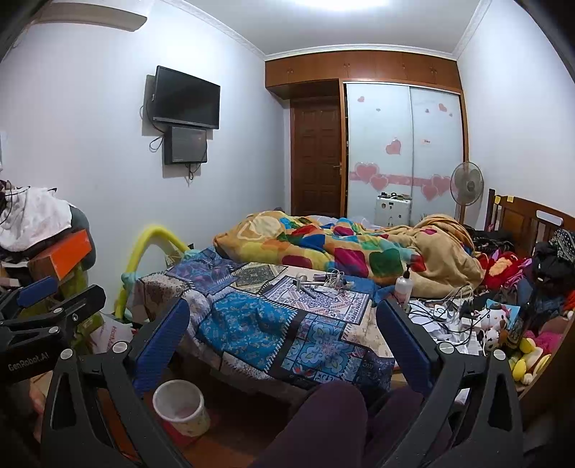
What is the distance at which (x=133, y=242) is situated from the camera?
1.239 metres

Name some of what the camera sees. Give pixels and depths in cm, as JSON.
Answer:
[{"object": "white bottle", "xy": [404, 284], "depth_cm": 71.6}, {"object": "fan", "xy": [466, 185], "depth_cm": 146.7}]

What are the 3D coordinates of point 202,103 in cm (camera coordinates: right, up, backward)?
(-63.7, 110.3, -149.4)

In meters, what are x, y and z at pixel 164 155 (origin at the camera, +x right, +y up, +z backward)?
(-0.849, 0.601, -1.375)

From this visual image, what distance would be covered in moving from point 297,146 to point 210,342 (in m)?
3.158

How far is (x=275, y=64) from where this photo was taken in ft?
7.575

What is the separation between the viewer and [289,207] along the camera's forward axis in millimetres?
3527

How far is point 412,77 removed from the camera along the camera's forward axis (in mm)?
1715

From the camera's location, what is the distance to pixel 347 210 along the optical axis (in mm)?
2550

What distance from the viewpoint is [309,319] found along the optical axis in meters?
0.589

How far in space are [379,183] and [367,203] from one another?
0.273m

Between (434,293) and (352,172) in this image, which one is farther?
(352,172)

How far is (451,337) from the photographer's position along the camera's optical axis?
0.505 metres

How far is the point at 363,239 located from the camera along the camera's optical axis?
1.009m

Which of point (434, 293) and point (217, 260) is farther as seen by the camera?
point (217, 260)

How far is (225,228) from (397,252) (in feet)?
5.680

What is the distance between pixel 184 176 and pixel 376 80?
2.329m

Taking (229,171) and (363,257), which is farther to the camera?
(229,171)
